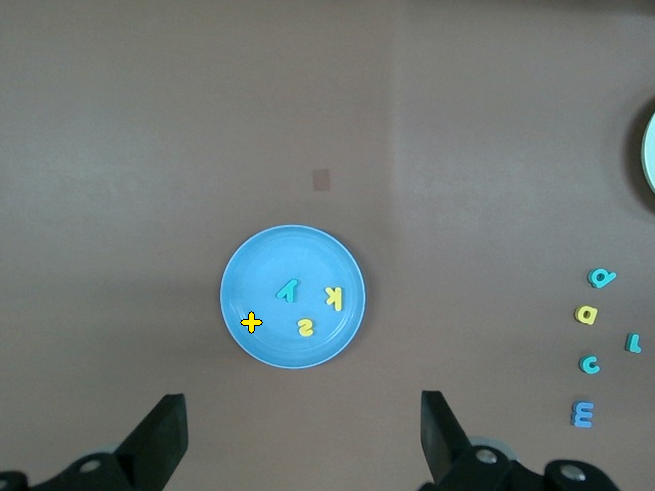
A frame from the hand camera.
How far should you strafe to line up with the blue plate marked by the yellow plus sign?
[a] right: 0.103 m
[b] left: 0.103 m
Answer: [b] left: 0.103 m
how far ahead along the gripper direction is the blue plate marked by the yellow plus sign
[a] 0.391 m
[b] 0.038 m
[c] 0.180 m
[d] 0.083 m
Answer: [a] 0.391 m
